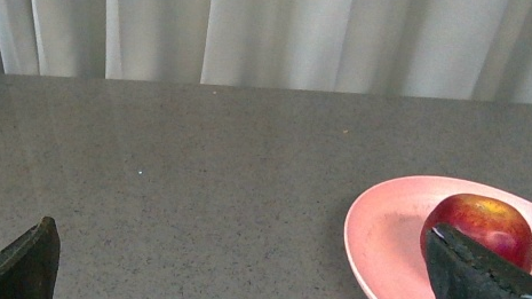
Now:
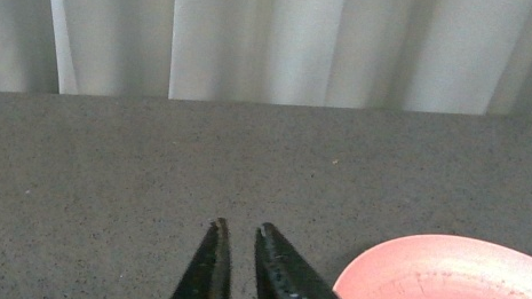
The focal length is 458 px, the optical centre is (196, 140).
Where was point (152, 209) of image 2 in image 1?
[197, 162]
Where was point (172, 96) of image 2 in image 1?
[203, 81]
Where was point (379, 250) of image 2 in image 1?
[385, 185]
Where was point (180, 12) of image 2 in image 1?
[215, 7]
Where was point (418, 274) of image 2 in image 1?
[415, 205]
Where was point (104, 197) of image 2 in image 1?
[156, 154]
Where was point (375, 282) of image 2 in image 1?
[381, 210]
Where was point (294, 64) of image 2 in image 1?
[310, 53]
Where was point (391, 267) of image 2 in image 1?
[393, 200]
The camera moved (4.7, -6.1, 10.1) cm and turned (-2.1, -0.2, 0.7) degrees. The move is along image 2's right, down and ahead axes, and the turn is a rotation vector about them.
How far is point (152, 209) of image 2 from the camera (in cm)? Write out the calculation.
In image 1: (197, 162)
Lens distortion: small
Without the rotation = (197, 162) rotated by (2.1, 0.2, -0.7) degrees = (199, 145)
Shift in y = 145 - 209 = -64 px
Pixels from centre = 145 - 140 = 5 px
Depth = (focal length * move down - pixels from centre * move ahead) / shift = (458 * (-6.1) - 5 * 10.1) / (-64) = (-2793.8 - 50.5) / (-64) = -2844.3 / (-64) = 44.4 cm
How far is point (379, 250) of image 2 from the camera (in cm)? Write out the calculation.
In image 1: (385, 185)
Lens distortion: small
Without the rotation = (385, 185) rotated by (2.1, 0.2, -0.7) degrees = (387, 166)
Shift in y = 166 - 250 = -84 px
Pixels from centre = 166 - 140 = 26 px
Depth = (focal length * move down - pixels from centre * move ahead) / shift = (458 * (-6.1) - 26 * 10.1) / (-84) = (-2793.8 - 262.6) / (-84) = -3056.4 / (-84) = 36.4 cm
